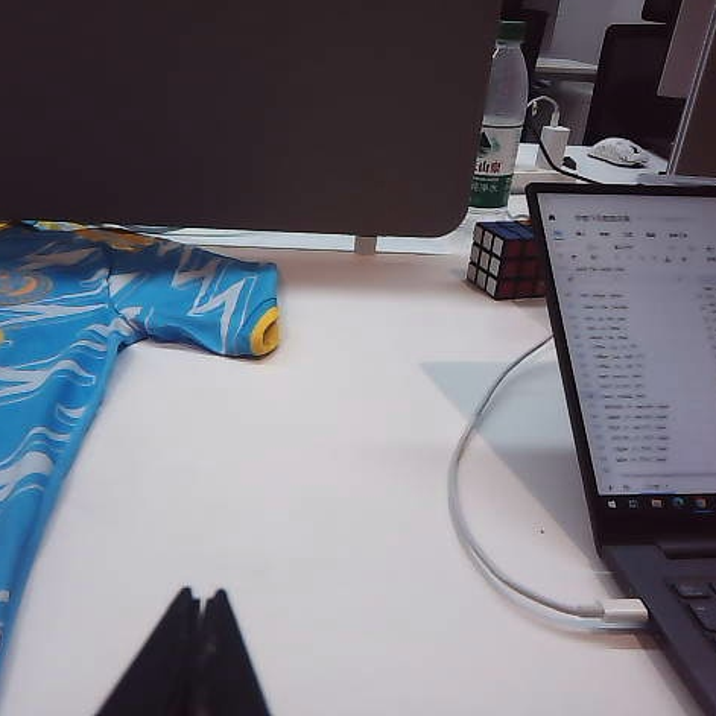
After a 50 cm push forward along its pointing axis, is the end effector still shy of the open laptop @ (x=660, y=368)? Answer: No.
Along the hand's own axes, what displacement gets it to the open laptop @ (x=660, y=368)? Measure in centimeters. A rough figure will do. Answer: Right by 21 cm, down by 12 cm and forward by 25 cm.
